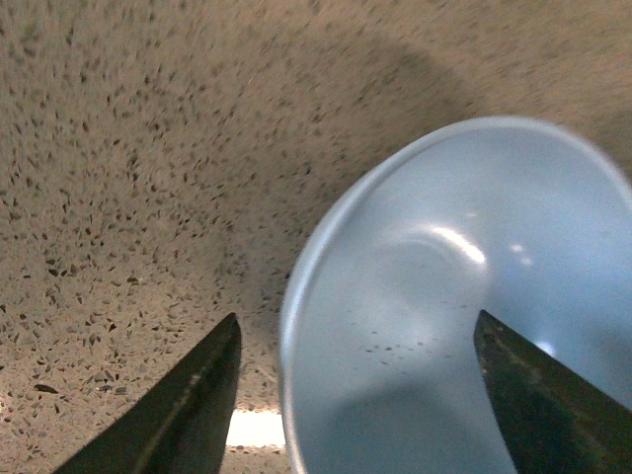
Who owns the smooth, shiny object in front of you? I can't tell from the photo.
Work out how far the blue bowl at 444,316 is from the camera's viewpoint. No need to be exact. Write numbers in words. Sixteen centimetres
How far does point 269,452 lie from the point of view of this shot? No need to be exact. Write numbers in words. Fifteen centimetres
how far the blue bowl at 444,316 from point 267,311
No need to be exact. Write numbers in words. Seven centimetres
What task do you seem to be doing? Possibly grasping or placing a rounded, smooth item.
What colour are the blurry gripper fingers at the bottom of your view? The gripper fingers are black.
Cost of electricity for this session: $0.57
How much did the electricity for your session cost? The electricity for this session cost $0.57.
